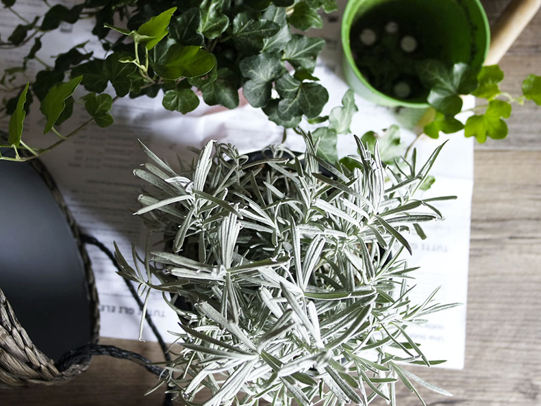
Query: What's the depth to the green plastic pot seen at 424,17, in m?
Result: 0.567 meters or so.
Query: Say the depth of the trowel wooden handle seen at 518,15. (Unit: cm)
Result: Looks like 54.4 centimeters.
